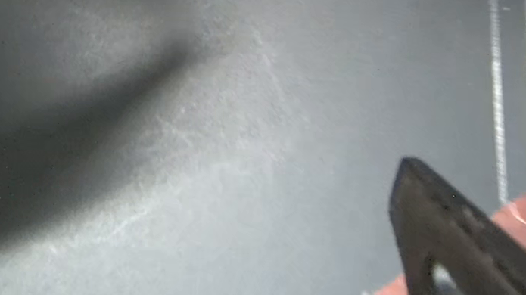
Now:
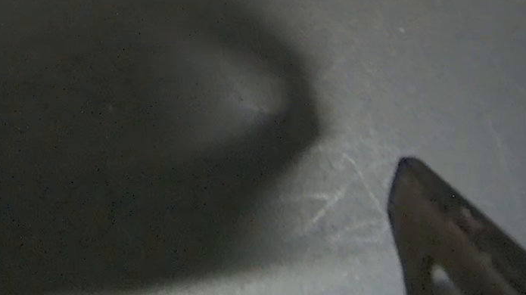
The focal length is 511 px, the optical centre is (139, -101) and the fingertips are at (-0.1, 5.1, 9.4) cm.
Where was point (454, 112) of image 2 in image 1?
[224, 20]
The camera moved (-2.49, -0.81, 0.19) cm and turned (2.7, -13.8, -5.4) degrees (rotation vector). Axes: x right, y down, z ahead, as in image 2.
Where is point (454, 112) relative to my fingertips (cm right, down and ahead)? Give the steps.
Match in image 1: (224, 20)
Lens distortion: small
Corrected for the turn = (224, 20) rotated by (-2.7, 13.8, 5.4) degrees = (346, 70)
Shift in x = 346 − 454 = -108 px
Pixels from centre = 346 − 139 = 207 px
Depth = (focal length × move right − pixels from centre × move ahead) ÷ shift = (511 × (-2.49) − 207 × 0.19) ÷ (-108) = (-1272.39 − 39.33) ÷ (-108) = -1311.72 ÷ (-108) = 12.1 cm
Right of the camera ≈ 7.5 cm
Down from the camera ≈ 4.7 cm
From the fingertips = (right, down, depth) − fingertips = (7.5, 4.7, 12.1) − (-0.1, 5.1, 9.4) = (7.6, -0.4, 2.7) cm
Between the fingers? no
